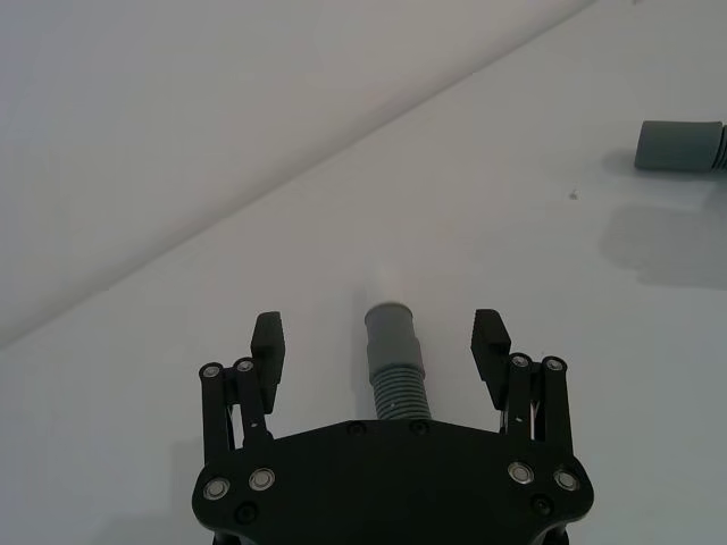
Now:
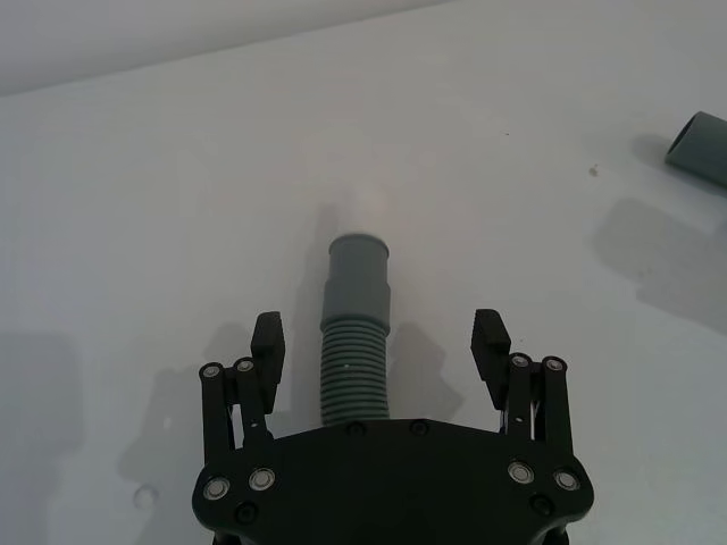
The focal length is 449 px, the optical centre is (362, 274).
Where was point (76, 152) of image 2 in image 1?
[170, 305]
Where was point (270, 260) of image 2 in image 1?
[324, 343]
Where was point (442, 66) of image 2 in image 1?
[423, 155]
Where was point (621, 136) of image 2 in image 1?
[591, 159]
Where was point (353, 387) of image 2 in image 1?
[398, 414]
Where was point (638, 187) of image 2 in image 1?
[618, 196]
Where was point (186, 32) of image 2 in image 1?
[226, 196]
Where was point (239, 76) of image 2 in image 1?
[270, 215]
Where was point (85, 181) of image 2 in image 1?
[180, 323]
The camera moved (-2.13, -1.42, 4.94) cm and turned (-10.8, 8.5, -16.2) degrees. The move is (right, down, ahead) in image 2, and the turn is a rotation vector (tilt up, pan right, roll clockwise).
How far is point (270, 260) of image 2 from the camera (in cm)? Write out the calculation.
In image 1: (324, 343)
Lens distortion: small
Corrected for the turn = (324, 343) rotated by (10.8, -8.5, 16.2) degrees = (251, 236)
Shift in y = 236 - 260 = -24 px
Pixels from centre = 236 - 274 = -38 px
Depth = (focal length · move down - pixels from centre · move ahead) / shift = (449 · (-1.42) - (-38) · 4.94) / (-24) = (-637.58 - (-187.72)) / (-24) = -449.86 / (-24) = 18.7 cm
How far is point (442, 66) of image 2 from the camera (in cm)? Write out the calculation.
In image 1: (423, 155)
Lens distortion: small
Corrected for the turn = (423, 155) rotated by (10.8, -8.5, 16.2) degrees = (403, 76)
Shift in x = 403 - 442 = -39 px
Pixels from centre = 403 - 362 = 41 px
Depth = (focal length · move right - pixels from centre · move ahead) / shift = (449 · (-2.13) - 41 · 4.94) / (-39) = (-956.37 - 202.54) / (-39) = -1158.91 / (-39) = 29.7 cm
